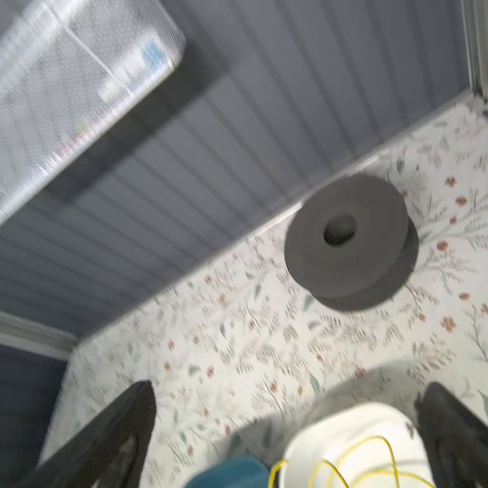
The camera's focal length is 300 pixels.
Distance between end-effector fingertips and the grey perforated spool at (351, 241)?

Roughly 353 mm

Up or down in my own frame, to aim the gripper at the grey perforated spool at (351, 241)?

Down

